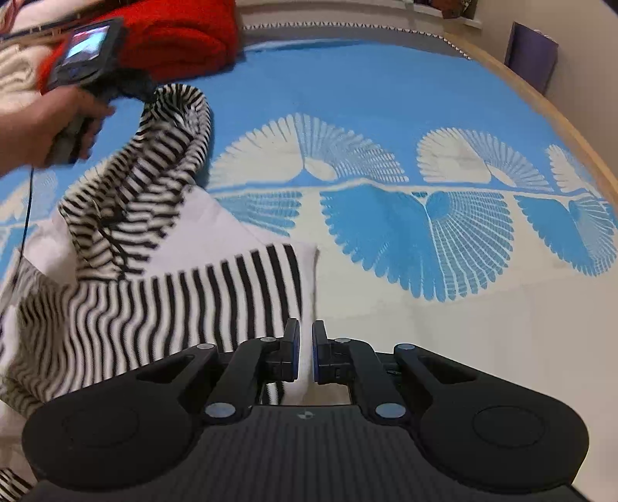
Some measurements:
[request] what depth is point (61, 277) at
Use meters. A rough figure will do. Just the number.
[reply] 0.27
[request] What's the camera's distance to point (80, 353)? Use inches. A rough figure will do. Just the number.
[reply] 9
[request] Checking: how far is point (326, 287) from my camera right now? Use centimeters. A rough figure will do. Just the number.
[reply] 27
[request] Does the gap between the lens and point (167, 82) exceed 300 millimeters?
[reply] yes
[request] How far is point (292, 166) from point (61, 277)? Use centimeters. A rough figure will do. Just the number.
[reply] 34
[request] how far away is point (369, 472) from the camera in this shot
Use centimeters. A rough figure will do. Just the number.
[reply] 4
